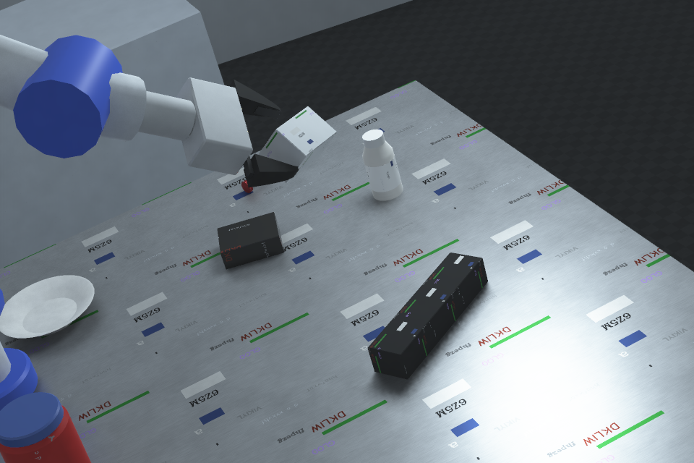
| the box at x=299, y=140 depth from viewpoint (m) | 1.59 |
| depth diff the point at x=507, y=18 - the plate at x=46, y=307 (m) | 2.46 |
| range to the point at x=385, y=330 (m) | 1.73 |
| the point at x=215, y=456 distance from viewpoint (m) | 1.67 |
| front-most of the point at x=434, y=286, the point at x=307, y=9 | point at x=434, y=286 |
| camera depth of the point at x=462, y=79 (m) | 4.22 |
| spatial distance the box at x=299, y=140 to the plate at x=46, y=307 (m) | 0.60 |
